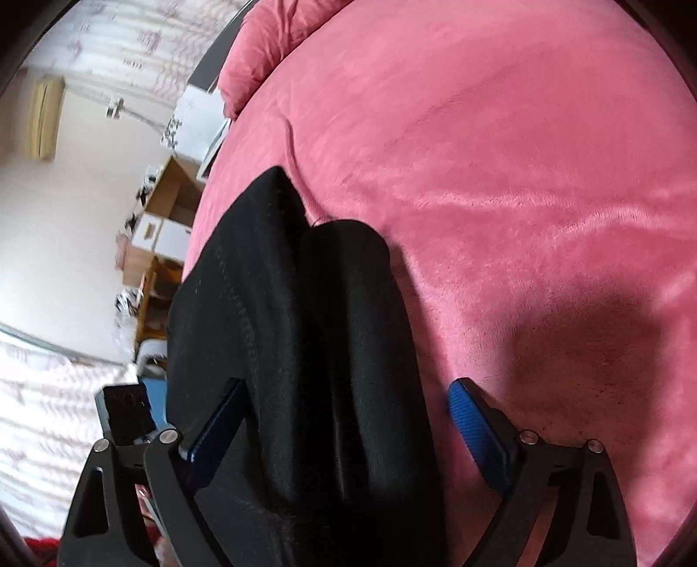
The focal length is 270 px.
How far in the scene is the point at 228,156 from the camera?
21.58 inches

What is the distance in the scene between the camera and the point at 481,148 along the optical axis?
0.333ft

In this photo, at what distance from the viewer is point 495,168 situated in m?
0.10

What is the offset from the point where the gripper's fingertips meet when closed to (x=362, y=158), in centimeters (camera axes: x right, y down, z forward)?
(1.0, -13.2, 3.3)

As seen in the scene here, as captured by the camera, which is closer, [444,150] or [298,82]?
[444,150]

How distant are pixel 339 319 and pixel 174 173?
2.42m

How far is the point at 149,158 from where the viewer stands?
153.2cm

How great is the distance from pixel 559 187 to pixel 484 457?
10.3 cm

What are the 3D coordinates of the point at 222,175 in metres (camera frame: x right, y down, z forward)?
(-0.273, -0.279, 0.506)

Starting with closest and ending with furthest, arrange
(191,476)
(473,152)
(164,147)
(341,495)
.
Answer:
(191,476)
(341,495)
(473,152)
(164,147)

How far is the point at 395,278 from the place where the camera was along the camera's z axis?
0.409 ft

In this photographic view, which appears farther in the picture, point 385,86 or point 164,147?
point 164,147

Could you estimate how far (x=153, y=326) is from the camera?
1281mm

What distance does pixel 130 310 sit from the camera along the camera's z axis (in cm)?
133.9

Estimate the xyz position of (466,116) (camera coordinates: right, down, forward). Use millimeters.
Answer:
(66, -100, 109)

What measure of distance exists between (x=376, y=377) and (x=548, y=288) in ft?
0.23

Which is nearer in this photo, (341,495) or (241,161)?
(341,495)

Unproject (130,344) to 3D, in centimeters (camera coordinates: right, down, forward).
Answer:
(-123.1, 24.6, 116.3)

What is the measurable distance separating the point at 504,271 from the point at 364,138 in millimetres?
139

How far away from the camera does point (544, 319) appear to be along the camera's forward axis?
74mm

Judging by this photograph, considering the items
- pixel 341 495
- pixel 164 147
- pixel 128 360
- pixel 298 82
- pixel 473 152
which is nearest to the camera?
pixel 341 495

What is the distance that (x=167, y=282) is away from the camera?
1464 millimetres

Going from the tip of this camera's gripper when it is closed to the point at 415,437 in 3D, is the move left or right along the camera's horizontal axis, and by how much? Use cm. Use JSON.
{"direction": "right", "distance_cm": 2.3}

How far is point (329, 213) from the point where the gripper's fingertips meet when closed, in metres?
0.10

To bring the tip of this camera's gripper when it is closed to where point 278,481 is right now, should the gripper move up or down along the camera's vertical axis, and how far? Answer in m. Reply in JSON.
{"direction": "down", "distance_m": 0.027}

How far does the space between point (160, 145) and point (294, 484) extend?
2399 millimetres

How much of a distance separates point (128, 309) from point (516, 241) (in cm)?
199.1
